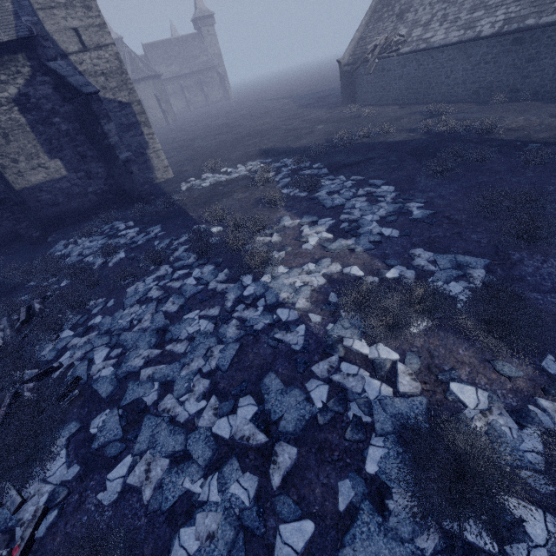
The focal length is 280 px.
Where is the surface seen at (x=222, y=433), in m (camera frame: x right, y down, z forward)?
(-0.80, 2.24, 4.01)

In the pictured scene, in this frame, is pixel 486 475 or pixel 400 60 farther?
pixel 400 60

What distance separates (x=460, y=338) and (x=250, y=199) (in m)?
9.01

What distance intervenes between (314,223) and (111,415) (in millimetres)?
6757

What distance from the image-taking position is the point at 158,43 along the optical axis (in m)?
57.8

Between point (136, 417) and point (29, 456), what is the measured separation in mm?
1644

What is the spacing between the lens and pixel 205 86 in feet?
201

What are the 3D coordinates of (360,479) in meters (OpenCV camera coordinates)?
(0.96, 2.35, 3.24)

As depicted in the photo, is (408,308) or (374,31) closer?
(408,308)

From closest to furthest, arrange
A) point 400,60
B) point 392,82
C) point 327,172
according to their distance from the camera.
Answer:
point 327,172 < point 400,60 < point 392,82

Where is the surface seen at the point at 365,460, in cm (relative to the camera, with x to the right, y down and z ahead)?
(108, 224, 342)

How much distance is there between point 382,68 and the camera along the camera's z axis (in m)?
19.5

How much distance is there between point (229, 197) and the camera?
39.5 feet

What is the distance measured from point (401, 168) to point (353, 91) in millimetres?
16453

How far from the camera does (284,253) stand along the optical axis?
7441 mm

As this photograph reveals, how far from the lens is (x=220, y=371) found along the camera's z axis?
495 centimetres

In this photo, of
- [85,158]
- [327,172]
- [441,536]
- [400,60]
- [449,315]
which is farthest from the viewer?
[400,60]

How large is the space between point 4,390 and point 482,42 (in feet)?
75.6

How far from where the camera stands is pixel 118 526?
3240mm

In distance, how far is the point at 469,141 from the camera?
10992mm

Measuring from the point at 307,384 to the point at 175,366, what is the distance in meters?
2.53

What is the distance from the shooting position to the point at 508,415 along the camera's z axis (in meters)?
3.38

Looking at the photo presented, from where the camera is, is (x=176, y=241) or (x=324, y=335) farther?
(x=176, y=241)
